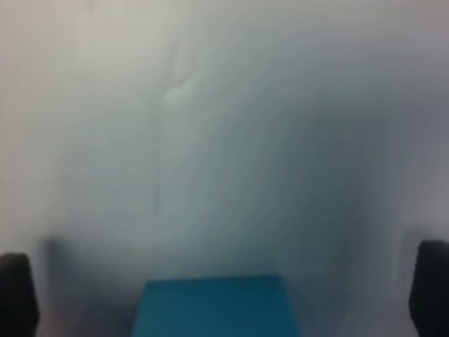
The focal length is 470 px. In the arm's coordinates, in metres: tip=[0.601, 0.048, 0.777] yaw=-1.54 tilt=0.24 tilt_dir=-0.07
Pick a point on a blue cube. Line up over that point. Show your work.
Blue cube: pixel (215, 306)
Where the gripper would land: (209, 248)
Gap right in the image ≈ 0.001 m
Gap up in the image ≈ -0.010 m
Image right, in the arm's axes = (cos(yaw), sin(yaw)) = (cos(-1.54), sin(-1.54)) = (0.031, -1.000)
Image up, in the arm's axes = (-sin(yaw), cos(yaw)) = (1.000, 0.031)
Move = gap right × image right + gap up × image up = 0.001 × (0.031, -1.000) + (-0.010) × (1.000, 0.031) = (-0.010, -0.001) m
New position = tip + move = (0.601, 0.048) + (-0.010, -0.001) = (0.591, 0.047) m
Length of the move = √((-0.010)² + (-0.001)²) = 0.010 m
Lined up to begin with (within 0.02 m)? 0.010 < 0.02, so yes
